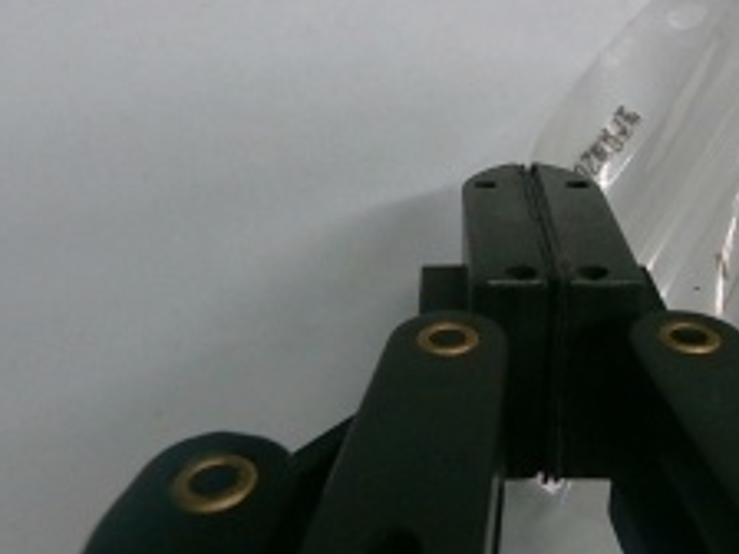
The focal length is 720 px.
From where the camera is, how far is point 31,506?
0.083 metres

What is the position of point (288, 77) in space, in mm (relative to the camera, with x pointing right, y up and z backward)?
(-12, 31, -113)

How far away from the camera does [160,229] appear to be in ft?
0.323

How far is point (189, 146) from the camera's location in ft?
0.345

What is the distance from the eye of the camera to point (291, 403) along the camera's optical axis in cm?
9.1

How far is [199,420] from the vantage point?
0.293ft

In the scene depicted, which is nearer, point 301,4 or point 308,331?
point 308,331

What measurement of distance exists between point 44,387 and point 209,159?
36 millimetres

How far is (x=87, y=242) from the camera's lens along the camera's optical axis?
0.316 feet

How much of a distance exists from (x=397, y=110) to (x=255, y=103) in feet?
0.071

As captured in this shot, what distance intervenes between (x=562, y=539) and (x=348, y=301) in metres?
0.041

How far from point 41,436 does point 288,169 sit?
46 mm

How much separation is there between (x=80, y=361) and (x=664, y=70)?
0.349 ft

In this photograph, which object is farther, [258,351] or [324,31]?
[324,31]

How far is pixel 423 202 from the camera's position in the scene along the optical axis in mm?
107

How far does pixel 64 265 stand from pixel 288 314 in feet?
0.091

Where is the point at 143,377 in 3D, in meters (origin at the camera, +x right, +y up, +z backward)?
(-0.026, -0.012, -0.090)

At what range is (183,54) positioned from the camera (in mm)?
112

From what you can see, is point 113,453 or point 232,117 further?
point 232,117

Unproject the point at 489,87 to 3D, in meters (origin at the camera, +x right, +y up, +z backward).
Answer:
(0.021, 0.032, -0.119)

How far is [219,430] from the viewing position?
89mm
